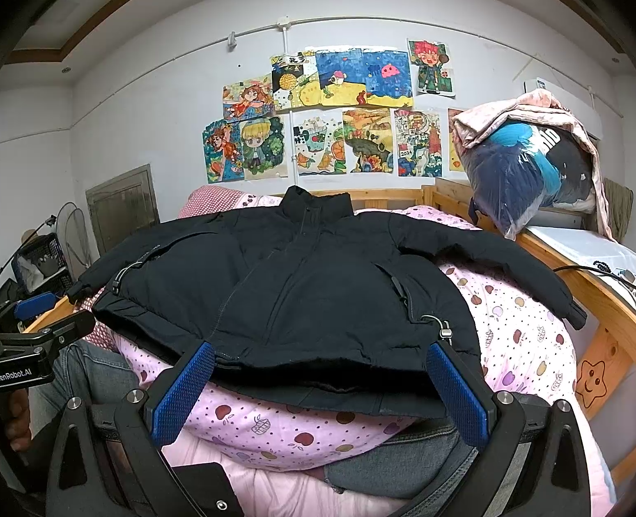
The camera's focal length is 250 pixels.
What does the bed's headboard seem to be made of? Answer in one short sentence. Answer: It seems to be made of wood.
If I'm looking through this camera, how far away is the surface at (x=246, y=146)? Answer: 129.3 cm
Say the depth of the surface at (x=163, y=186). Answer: 143.4 cm
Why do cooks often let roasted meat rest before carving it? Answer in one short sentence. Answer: Resting helps the meat keep more of its juices when it is cut.
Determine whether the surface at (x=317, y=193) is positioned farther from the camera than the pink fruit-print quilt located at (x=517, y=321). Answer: yes
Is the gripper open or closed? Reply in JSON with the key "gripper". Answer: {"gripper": "open"}
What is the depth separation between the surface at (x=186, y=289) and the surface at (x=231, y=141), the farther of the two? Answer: 101.9 cm
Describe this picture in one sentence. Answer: A dark jacket is spread out on a bed with pink patterned bedding, with colourful children's pictures on the wall behind it and a gripper in the foreground.
